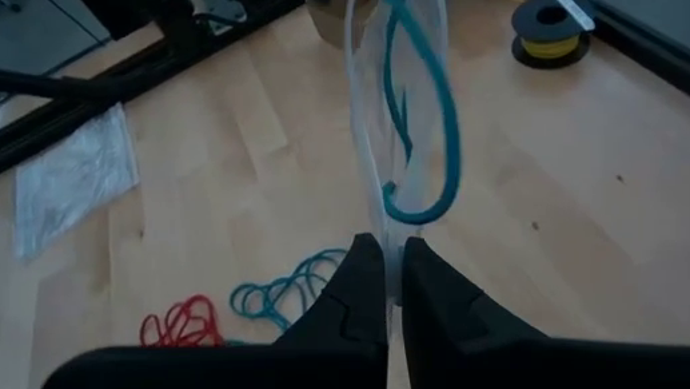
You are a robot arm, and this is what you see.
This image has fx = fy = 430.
### Which is further into the scene, the surface at (529, 239) or the surface at (80, 321)?
surface at (80, 321)

### Which is further into the scene, the surface at (533, 278) or the surface at (190, 58)?
surface at (190, 58)

### Which is further into the scene, the surface at (657, 78) or the surface at (635, 336)?
surface at (657, 78)

